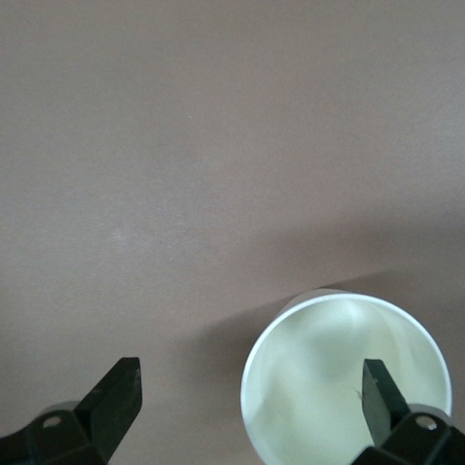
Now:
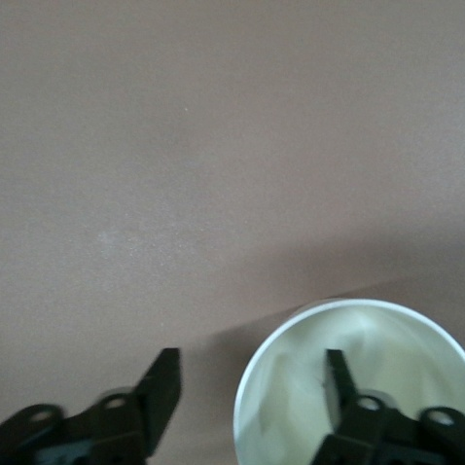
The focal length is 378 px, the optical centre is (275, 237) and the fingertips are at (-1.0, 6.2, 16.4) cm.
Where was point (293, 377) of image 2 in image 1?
[291, 363]
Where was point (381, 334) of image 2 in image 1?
[367, 321]
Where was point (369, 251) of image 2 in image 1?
[357, 246]
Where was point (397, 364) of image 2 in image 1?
[381, 346]
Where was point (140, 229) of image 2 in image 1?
[150, 227]
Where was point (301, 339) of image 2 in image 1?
[296, 325]
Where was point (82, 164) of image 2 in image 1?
[95, 168]
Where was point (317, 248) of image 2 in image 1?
[311, 243]
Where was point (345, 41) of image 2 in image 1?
[336, 52]
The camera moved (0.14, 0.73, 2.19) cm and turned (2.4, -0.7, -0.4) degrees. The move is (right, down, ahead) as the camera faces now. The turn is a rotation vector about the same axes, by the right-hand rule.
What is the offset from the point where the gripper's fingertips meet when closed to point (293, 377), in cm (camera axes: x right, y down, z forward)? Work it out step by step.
Match in image 1: (291, 363)
Lens distortion: small
Without the rotation = (291, 363) rotated by (-2.4, 0.7, 0.4) degrees = (295, 381)
Disparity in y = 381 − 377 = 4 px, too small to triangulate
Depth by eye ≈ 17.8 cm
Right of the camera = (x − centre x) × depth ÷ focal length = (293 − 275) × 17.8 ÷ 378 = 0.8 cm
Down from the camera = (y − centre y) × depth ÷ focal length = (377 − 237) × 17.8 ÷ 378 = 6.6 cm
From the fingertips = (right, down, depth) − fingertips = (0.8, 6.6, 17.8) − (-1.0, 6.2, 16.4) = (1.8, 0.4, 1.4) cm
Would the fingertips close on that exact spot? maybe
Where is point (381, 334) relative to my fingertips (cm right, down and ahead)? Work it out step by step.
Match in image 1: (367, 321)
Lens distortion: small
Without the rotation = (367, 321) rotated by (-2.4, 0.7, 0.4) degrees = (372, 339)
Disparity in x = 372 − 381 = -9 px, too small to triangulate
Depth by eye ≈ 17.8 cm
Right of the camera = (x − centre x) × depth ÷ focal length = (381 − 275) × 17.8 ÷ 378 = 5.0 cm
Down from the camera = (y − centre y) × depth ÷ focal length = (334 − 237) × 17.8 ÷ 378 = 4.6 cm
From the fingertips = (right, down, depth) − fingertips = (5.0, 4.6, 17.8) − (-1.0, 6.2, 16.4) = (6.0, -1.6, 1.4) cm
Would the fingertips close on that exact spot? no
